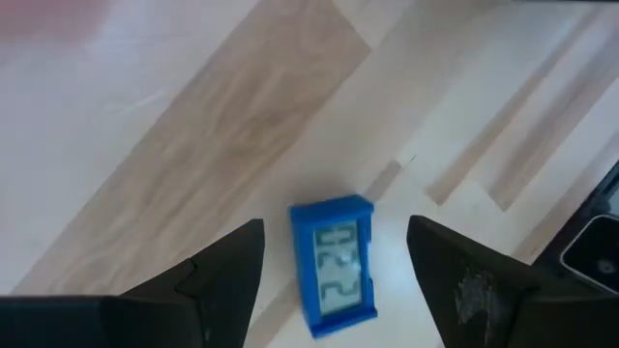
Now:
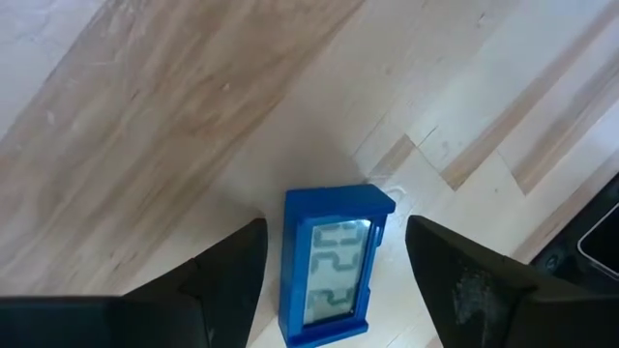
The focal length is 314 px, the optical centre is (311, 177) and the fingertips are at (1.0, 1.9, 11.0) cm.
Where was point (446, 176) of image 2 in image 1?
[430, 194]
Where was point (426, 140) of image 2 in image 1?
[410, 164]
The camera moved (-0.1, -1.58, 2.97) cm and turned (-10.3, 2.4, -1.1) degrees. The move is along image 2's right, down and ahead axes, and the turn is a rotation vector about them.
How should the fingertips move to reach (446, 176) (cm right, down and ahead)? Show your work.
Same point in image 1: (430, 194)
Lens distortion: small
With the camera's turn undone = (430, 194) rotated by (10.3, -2.4, 1.1) degrees = (416, 140)
Parallax in y = 140 − 176 = -36 px
Pixels from centre = 140 − 177 = -37 px
Depth = (focal length × move down − pixels from centre × move ahead) / parallax = (314 × (-1.58) − (-37) × 2.97) / (-36) = (-496.12 − (-109.89)) / (-36) = -386.23 / (-36) = 10.7 cm
Right of the camera = (x − centre x) × depth / focal length = (446 − 311) × 10.7 / 314 = 4.6 cm
Down from the camera = (y − centre y) × depth / focal length = (176 − 177) × 10.7 / 314 = 0.0 cm
From the fingertips = (right, down, depth) − fingertips = (4.6, 0.0, 10.7) − (1.0, 1.9, 11.0) = (3.6, -1.9, -0.3) cm
Would closing now pinch that exact spot? no
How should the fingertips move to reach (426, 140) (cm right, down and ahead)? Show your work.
Same point in image 1: (410, 164)
Lens distortion: small
With the camera's turn undone = (410, 164) rotated by (10.3, -2.4, 1.1) degrees = (399, 109)
Parallax in y = 109 − 140 = -31 px
Pixels from centre = 109 − 177 = -68 px
Depth = (focal length × move down − pixels from centre × move ahead) / parallax = (314 × (-1.58) − (-68) × 2.97) / (-31) = (-496.12 − (-201.96)) / (-31) = -294.16 / (-31) = 9.5 cm
Right of the camera = (x − centre x) × depth / focal length = (426 − 311) × 9.5 / 314 = 3.5 cm
Down from the camera = (y − centre y) × depth / focal length = (140 − 177) × 9.5 / 314 = -1.1 cm
From the fingertips = (right, down, depth) − fingertips = (3.5, -1.1, 9.5) − (1.0, 1.9, 11.0) = (2.5, -3.0, -1.5) cm
Would closing now pinch that exact spot? no
